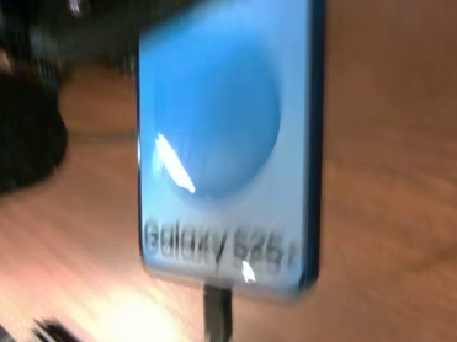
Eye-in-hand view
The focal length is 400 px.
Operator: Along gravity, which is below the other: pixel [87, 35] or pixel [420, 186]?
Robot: Pixel [420, 186].
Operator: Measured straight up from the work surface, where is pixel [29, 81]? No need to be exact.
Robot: 242 millimetres.
